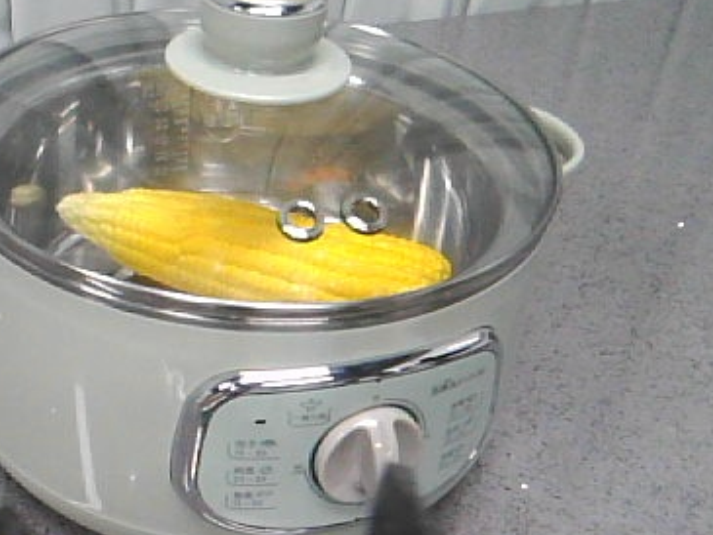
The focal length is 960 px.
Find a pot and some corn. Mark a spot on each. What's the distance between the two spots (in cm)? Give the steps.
Pot: pixel (194, 424), depth: about 30.9 cm
Corn: pixel (194, 241), depth: about 41.1 cm
Gap across the image: about 7.2 cm
Depth gap = 41.1 - 30.9 = 10.2 cm
Straight-line distance = sqrt(gap across the image^2 + depth gap^2) = sqrt(7.2^2 + 10.2^2) = 12.5 cm
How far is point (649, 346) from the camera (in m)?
0.510
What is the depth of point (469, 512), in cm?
41.3
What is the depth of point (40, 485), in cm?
36.3
